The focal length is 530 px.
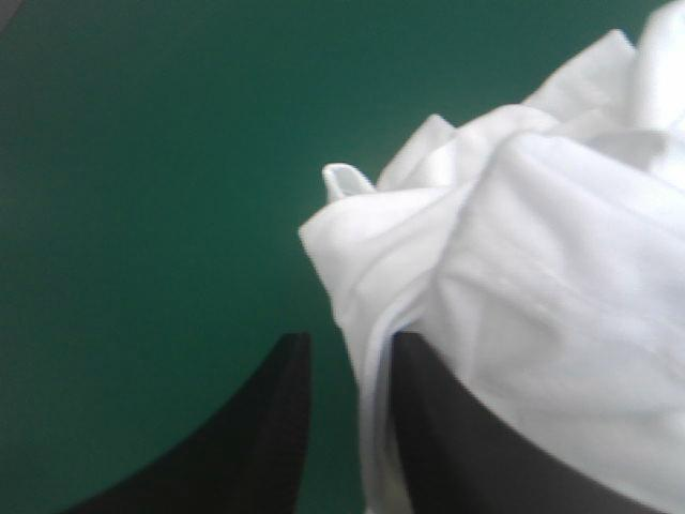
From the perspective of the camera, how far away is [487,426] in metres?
0.080

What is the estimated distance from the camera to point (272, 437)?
0.254ft

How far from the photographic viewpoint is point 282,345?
11.0cm

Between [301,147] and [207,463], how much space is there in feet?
0.611

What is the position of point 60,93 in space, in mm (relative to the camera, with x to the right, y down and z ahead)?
(-196, -96, 372)

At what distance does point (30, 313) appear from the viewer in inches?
13.24

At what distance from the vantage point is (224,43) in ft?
0.943

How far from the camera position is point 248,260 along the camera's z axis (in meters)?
0.246

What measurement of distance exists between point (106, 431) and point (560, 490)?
27.0 cm

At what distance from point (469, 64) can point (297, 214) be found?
9.5cm

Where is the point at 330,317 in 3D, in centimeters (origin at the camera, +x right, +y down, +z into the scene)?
(-0.5, 3.5, 21.6)

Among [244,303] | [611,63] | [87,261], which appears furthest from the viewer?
[87,261]

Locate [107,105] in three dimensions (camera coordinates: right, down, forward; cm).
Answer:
(-14.8, -8.0, 33.7)

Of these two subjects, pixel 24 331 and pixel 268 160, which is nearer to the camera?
pixel 268 160

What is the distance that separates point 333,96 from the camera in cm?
23.9

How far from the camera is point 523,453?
2.87 inches

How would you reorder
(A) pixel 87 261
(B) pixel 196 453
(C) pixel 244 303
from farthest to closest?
(A) pixel 87 261
(C) pixel 244 303
(B) pixel 196 453

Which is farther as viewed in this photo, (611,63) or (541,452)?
(611,63)

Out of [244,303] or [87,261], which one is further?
[87,261]

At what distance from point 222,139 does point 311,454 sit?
0.517 feet

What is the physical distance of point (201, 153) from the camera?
279 mm

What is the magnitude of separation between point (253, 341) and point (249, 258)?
0.038 metres

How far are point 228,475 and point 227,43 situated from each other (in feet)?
0.852
